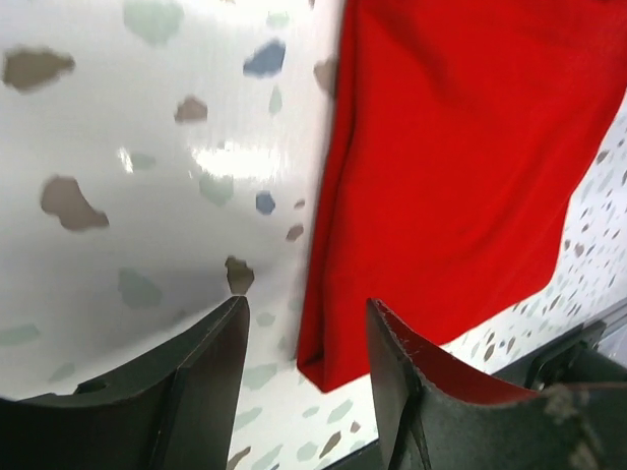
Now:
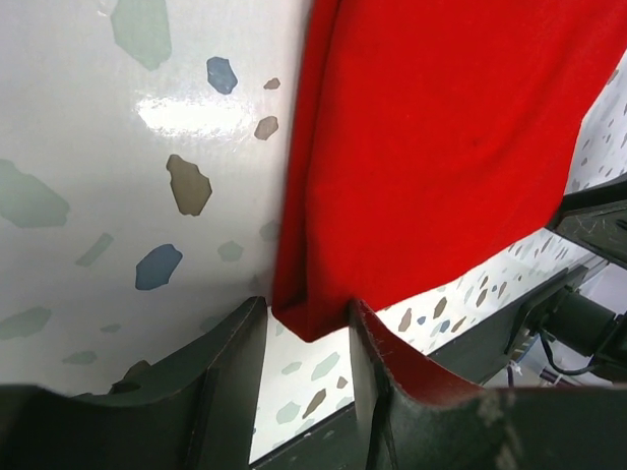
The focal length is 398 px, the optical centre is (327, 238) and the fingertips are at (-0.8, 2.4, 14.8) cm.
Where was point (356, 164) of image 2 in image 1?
[361, 256]
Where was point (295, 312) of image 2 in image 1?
[315, 367]
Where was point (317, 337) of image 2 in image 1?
[332, 387]
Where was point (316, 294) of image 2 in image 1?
[329, 353]
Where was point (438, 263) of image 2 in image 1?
[437, 326]
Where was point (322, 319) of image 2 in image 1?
[337, 372]
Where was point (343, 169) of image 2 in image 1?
[351, 261]
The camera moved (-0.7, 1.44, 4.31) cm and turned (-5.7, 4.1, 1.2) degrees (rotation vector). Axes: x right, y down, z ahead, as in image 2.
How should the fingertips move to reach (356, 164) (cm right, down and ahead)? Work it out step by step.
In image 1: (361, 256)
Lens distortion: small
Corrected for the turn = (361, 256) rotated by (5.7, -4.1, -1.2) degrees = (332, 216)
Disparity in y = 216 - 164 = 52 px
Pixels from centre = 216 - 238 = -22 px
Depth = (focal length · move down - pixels from centre · move ahead) / disparity = (398 · 1.44 - (-22) · 4.31) / 52 = (573.12 - (-94.82)) / 52 = 667.94 / 52 = 12.8 cm
Right of the camera = (x - centre x) · depth / focal length = (356 - 327) · 12.8 / 398 = 0.9 cm
Down from the camera = (y - centre y) · depth / focal length = (164 - 238) · 12.8 / 398 = -2.4 cm
Offset = (right, down, depth) - fingertips = (0.9, -2.4, 12.8) - (-0.8, 2.4, 14.8) = (1.7, -4.8, -2.0) cm
Between the fingers? no
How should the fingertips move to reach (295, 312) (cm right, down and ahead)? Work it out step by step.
In image 1: (315, 367)
Lens distortion: small
Corrected for the turn = (315, 367) rotated by (5.7, -4.1, -1.2) degrees = (289, 325)
Disparity in y = 325 - 312 = 13 px
Pixels from centre = 325 - 238 = 87 px
Depth = (focal length · move down - pixels from centre · move ahead) / disparity = (398 · 1.44 - 87 · 4.31) / 13 = (573.12 - 374.97) / 13 = 198.15 / 13 = 15.2 cm
Right of the camera = (x - centre x) · depth / focal length = (295 - 327) · 15.2 / 398 = -1.2 cm
Down from the camera = (y - centre y) · depth / focal length = (312 - 238) · 15.2 / 398 = 2.8 cm
Offset = (right, down, depth) - fingertips = (-1.2, 2.8, 15.2) - (-0.8, 2.4, 14.8) = (-0.4, 0.4, 0.4) cm
Between the fingers? yes
